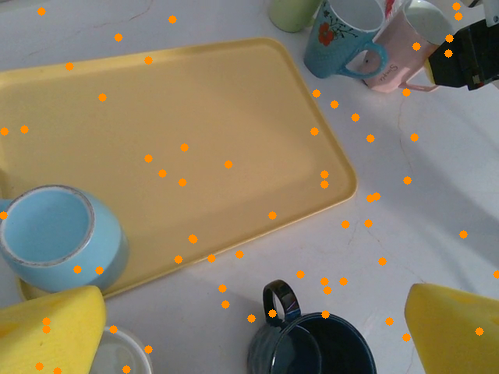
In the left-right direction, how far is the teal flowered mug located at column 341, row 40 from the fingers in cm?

11.2 centimeters right

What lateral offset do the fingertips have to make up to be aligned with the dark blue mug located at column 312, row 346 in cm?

6.0 centimeters right

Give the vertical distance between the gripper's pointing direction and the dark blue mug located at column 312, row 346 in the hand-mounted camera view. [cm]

20.4 centimeters down

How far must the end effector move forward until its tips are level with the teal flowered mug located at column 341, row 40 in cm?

about 36.4 centimeters

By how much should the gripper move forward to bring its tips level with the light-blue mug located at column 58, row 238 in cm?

about 9.6 centimeters

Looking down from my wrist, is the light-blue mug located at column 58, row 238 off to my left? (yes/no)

yes

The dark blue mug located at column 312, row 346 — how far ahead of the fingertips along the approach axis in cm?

about 13.6 centimeters

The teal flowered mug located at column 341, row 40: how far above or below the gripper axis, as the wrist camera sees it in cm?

7.1 centimeters up

